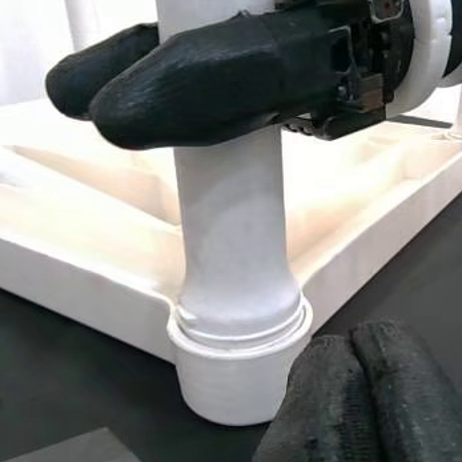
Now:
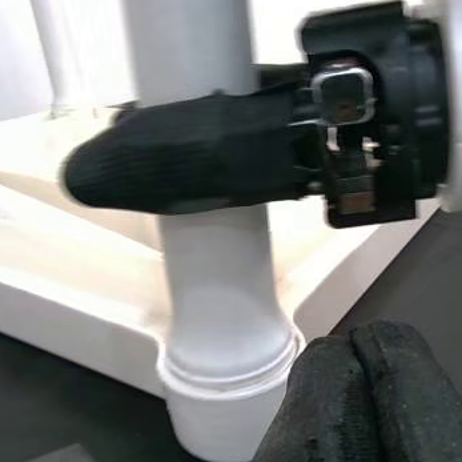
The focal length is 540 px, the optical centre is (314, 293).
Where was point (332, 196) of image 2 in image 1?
moved
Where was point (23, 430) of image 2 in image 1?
[50, 413]
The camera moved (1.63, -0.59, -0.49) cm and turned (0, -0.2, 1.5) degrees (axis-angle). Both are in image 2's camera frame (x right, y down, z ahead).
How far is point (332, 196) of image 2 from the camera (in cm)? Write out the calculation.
Same point in image 1: it moved, so can't triangulate
Estimated depth ≈ 14.5 cm
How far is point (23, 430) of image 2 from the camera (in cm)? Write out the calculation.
Same point in image 1: (50, 413)
Lens distortion: small
Corrected for the turn = (50, 413) rotated by (0, 0.2, -1.5) degrees = (56, 420)
Disparity in x = 56 - 23 = 33 px
Pixels from centre = 56 - 314 = -258 px
Depth = (focal length * move right - pixels from centre * move ahead) / disparity = (540 * 1.63 - (-258) * (-0.49)) / 33 = (880.2 - 126.42) / 33 = 753.78 / 33 = 22.8 cm
